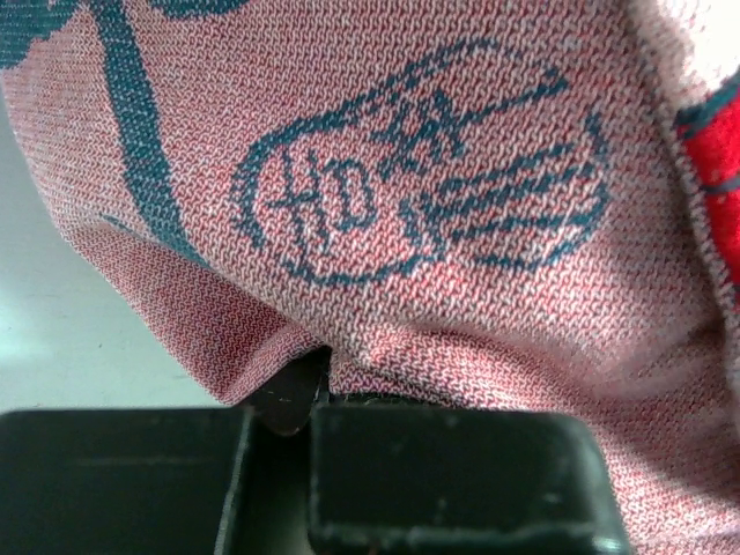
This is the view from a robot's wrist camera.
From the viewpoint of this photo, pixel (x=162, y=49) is 104 millimetres away.
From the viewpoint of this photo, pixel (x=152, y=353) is 254 millimetres away.
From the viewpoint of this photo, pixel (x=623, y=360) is 95 millimetres away.
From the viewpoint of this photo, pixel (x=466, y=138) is 87 millimetres away.
